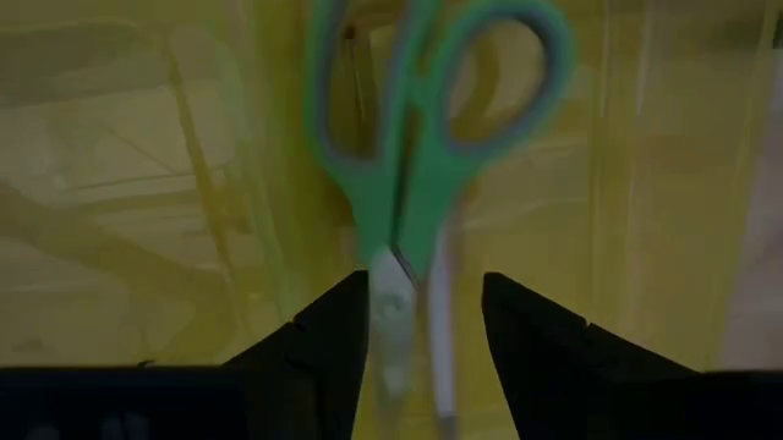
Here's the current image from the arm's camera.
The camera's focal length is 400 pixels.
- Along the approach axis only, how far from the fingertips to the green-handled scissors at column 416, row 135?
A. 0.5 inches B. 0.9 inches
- B
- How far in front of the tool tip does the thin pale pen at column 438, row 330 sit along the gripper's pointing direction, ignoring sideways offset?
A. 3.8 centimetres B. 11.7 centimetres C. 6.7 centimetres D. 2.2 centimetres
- A
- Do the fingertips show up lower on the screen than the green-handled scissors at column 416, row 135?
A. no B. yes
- B
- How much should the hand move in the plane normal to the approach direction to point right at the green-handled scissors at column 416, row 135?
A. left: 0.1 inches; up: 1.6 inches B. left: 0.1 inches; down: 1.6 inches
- A
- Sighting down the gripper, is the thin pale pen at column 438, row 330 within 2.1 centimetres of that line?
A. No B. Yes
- A
